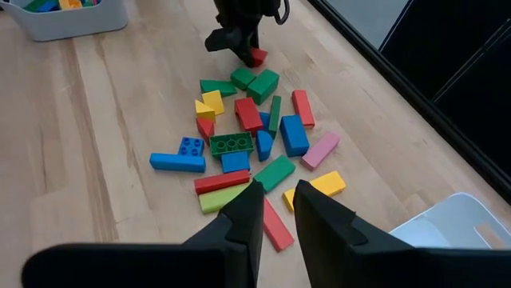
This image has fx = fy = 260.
Prompt: A curtain drawn sideways across the camera's view hides the long green block at [215, 199] sooner than the pink bar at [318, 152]. Was it drawn from the left or right? Return JSON.
Response: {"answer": "left"}

Prompt: Sweeping a sheet leftward across the whole view, which ends up covered last: the long green block at [215, 199] or the stray blue block at [293, 133]? Return JSON.
Response: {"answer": "the long green block"}

Prompt: If I tell the robot to shift its gripper rightward in the camera frame, will that help it reach the stray blue block at [293, 133]? Return JSON.
Response: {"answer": "yes"}

